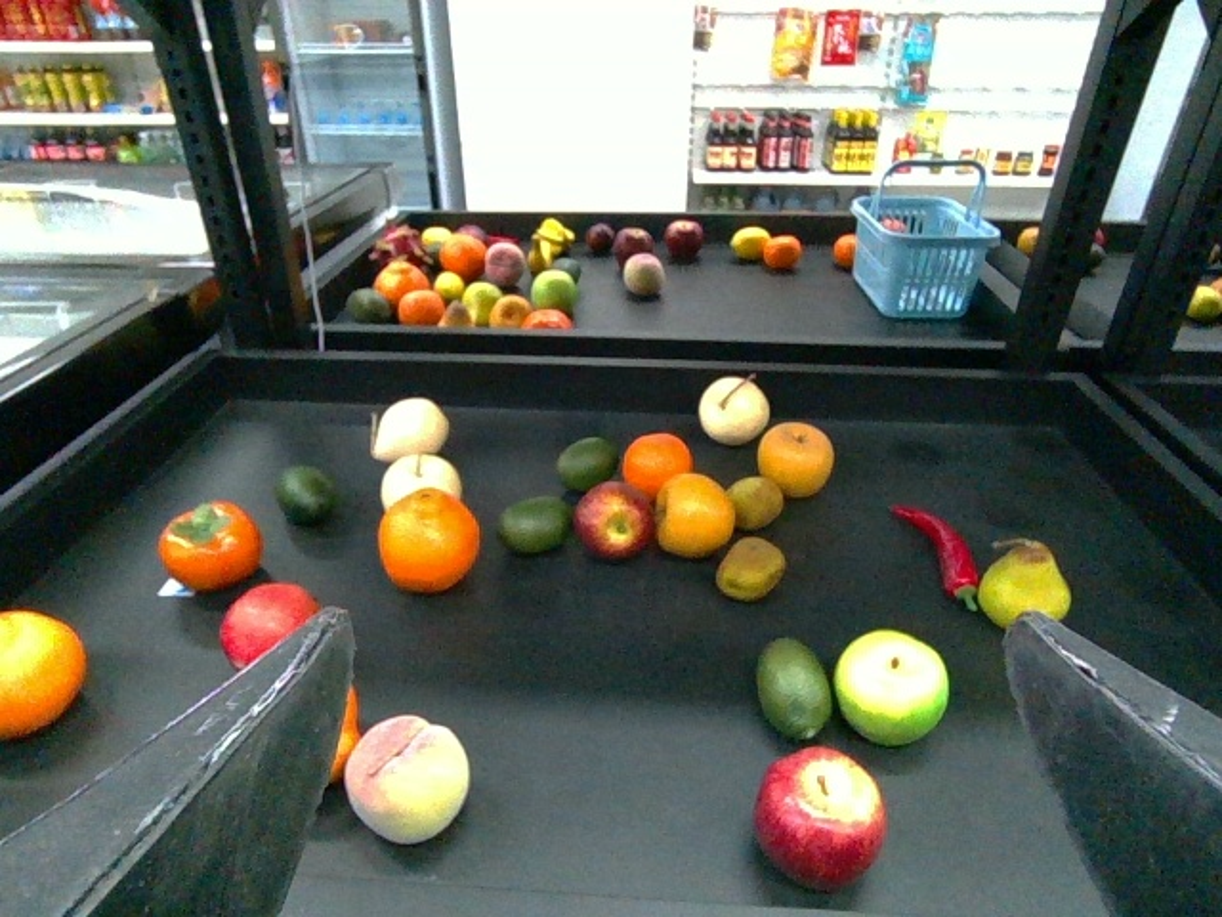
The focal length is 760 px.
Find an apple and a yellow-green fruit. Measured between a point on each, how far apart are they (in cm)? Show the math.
Apple: at (821, 812), depth ≈ 46.9 cm
Yellow-green fruit: at (1024, 581), depth ≈ 67.8 cm
Difference across the image ≈ 26.5 cm
Depth difference = 67.8 - 46.9 = 20.9 cm
Total distance = √(difference across the image² + depth difference²) = √(26.5² + 20.9²) = 33.7 cm
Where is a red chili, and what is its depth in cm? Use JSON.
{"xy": [961, 577], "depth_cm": 72.8}
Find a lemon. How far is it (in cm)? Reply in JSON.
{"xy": [749, 239], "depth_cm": 170.0}
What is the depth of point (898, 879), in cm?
49.3
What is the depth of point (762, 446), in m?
0.892
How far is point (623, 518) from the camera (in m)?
0.757
